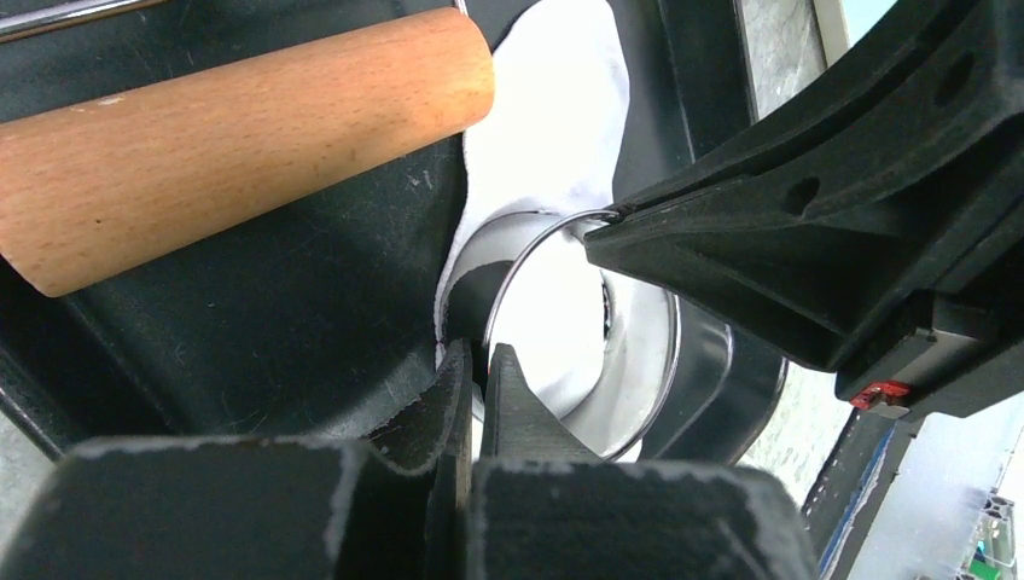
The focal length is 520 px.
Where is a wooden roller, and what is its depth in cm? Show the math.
Location: (144, 168)
Edges: (222, 67), (261, 213)
Apparent size = sqrt((261 - 222)**2 + (213 - 67)**2) = 151 px
Physical size ~ 2.9 cm
Distance from the camera = focal length * physical size / apparent size = 520 * 2.9 / 151 = 10.0 cm
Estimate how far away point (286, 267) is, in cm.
13.8
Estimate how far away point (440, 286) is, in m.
0.164
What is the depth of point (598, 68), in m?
0.183
